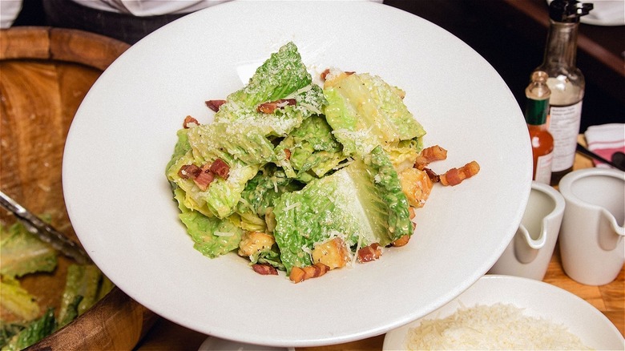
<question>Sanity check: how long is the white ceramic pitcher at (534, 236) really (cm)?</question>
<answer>8.0 cm</answer>
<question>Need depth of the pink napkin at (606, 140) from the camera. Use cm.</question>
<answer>103.7 cm</answer>
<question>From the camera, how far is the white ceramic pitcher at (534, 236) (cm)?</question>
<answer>87.2 cm</answer>
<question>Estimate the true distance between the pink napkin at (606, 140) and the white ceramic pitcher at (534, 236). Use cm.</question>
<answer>21.8 cm</answer>
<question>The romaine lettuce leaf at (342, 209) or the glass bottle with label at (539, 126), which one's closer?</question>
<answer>the romaine lettuce leaf</answer>
